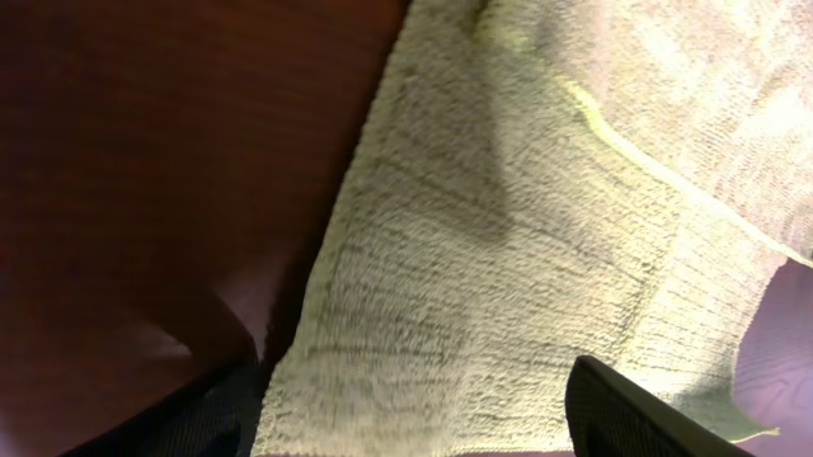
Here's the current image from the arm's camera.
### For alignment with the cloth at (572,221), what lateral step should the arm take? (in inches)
2.3 in to the right, more or less.

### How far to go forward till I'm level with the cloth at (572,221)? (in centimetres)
6.0 cm in the pointing direction.

